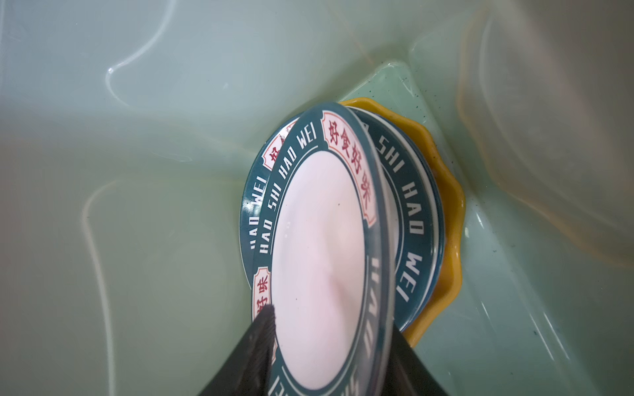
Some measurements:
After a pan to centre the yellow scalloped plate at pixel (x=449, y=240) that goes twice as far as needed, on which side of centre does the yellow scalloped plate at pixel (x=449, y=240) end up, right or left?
Left.
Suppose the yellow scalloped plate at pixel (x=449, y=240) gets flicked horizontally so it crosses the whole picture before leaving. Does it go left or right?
Left.
